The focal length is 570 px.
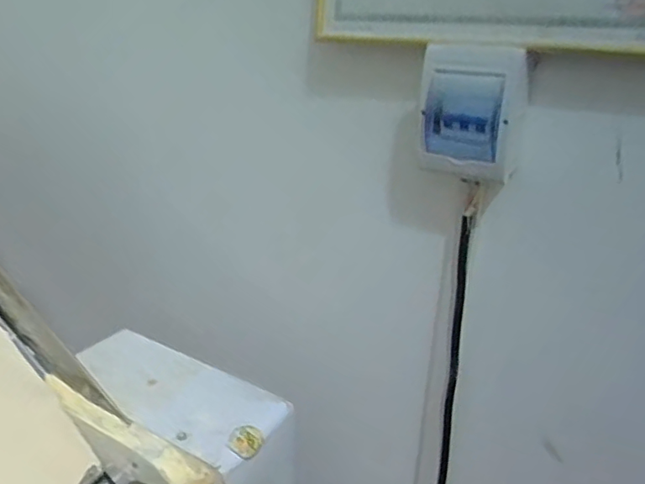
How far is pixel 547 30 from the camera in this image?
1.868 feet

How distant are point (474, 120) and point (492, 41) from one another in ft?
0.263

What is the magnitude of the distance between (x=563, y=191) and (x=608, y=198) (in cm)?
5.1

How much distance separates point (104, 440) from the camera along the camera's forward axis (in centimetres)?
67.2

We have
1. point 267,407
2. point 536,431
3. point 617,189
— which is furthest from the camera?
point 536,431

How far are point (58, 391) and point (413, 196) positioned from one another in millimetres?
520

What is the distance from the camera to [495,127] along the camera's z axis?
0.593 metres

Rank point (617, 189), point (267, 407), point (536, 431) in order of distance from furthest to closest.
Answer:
point (536, 431), point (267, 407), point (617, 189)

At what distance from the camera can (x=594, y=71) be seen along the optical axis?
0.560 meters

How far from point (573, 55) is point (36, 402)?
74.4cm

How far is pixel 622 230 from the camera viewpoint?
0.674m

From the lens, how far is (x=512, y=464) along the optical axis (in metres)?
0.825

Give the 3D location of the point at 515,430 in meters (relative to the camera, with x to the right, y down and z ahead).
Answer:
(0.276, 0.270, 0.811)

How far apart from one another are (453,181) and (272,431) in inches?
14.65

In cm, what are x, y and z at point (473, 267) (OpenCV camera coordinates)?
(20.0, 3.4, 75.1)

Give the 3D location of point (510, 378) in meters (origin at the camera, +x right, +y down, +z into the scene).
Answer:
(0.267, 0.194, 0.803)

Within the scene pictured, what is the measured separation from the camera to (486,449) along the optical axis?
32.89 inches

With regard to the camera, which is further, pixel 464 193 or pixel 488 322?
pixel 488 322

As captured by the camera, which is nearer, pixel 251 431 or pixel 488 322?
pixel 251 431

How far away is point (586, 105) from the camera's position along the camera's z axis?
58.4 centimetres

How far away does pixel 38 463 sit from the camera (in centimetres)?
69.3

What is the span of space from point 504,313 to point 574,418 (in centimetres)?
17.7

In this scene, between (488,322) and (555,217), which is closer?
(555,217)
